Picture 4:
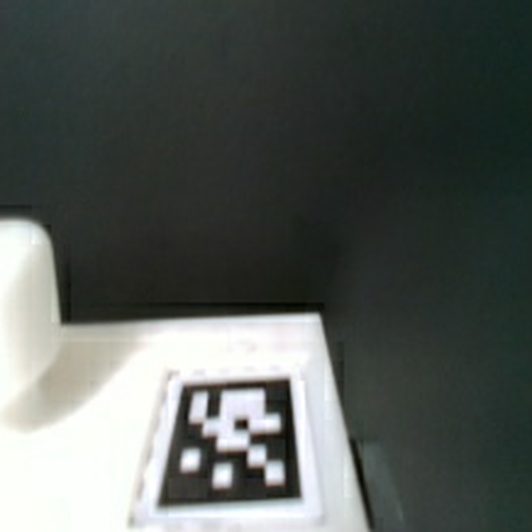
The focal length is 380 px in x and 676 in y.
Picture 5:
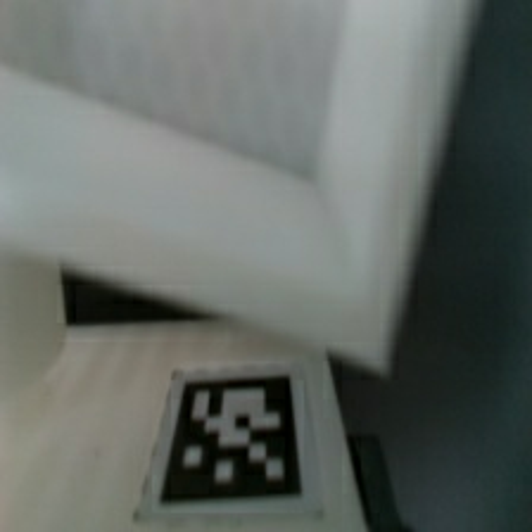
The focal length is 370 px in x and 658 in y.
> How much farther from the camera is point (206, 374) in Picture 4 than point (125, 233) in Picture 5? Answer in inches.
1.3 inches
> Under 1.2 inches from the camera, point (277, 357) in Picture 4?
no
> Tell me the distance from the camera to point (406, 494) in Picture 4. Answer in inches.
roughly 4.5 inches
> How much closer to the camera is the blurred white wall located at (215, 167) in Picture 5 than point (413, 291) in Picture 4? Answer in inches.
1.7 inches
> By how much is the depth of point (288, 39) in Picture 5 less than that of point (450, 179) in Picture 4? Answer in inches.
1.2 inches
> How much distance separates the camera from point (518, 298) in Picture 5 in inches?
roughly 3.6 inches
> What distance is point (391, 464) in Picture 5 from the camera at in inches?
roughly 3.8 inches
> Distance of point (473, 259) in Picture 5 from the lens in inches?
roughly 3.5 inches
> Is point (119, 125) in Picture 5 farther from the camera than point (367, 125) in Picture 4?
no
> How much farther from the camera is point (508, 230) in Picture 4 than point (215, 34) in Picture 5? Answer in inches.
1.3 inches
